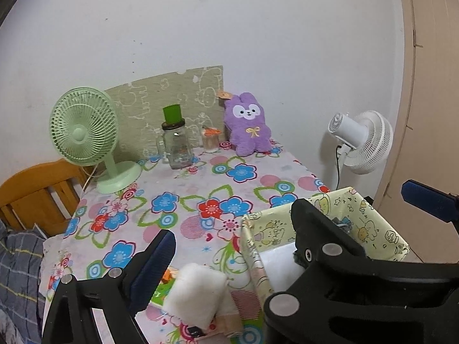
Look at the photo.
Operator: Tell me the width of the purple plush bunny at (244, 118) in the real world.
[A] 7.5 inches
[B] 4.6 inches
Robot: B
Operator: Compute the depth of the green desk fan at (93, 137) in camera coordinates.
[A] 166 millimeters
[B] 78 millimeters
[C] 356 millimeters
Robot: C
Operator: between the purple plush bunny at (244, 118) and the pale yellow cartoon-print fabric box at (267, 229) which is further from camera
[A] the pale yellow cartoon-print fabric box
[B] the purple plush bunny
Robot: B
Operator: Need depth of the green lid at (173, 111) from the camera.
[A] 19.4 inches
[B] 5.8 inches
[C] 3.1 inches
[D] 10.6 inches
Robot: A
